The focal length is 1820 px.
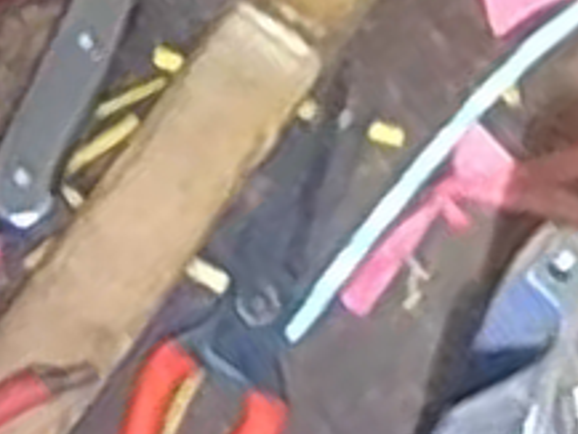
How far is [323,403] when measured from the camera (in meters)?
0.495

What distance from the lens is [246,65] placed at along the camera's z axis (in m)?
0.508

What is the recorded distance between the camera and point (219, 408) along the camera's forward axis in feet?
1.605

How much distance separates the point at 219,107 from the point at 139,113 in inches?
1.02

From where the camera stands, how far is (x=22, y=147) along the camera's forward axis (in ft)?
1.596

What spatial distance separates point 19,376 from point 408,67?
144mm

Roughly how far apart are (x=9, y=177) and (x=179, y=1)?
80 mm

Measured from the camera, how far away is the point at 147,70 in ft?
1.697

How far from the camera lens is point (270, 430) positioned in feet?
1.573

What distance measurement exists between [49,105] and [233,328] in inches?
3.11

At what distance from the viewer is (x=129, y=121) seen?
514mm

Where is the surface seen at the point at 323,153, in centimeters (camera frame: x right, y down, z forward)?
(1.0, -1.8, 51.5)

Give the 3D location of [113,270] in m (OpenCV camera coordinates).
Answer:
(-0.047, 0.014, 0.487)

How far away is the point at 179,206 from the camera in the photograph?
0.495 metres

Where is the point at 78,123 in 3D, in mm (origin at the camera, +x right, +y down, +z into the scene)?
(-58, -26, 498)

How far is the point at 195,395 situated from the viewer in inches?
19.24

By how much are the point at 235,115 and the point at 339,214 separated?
0.040 metres
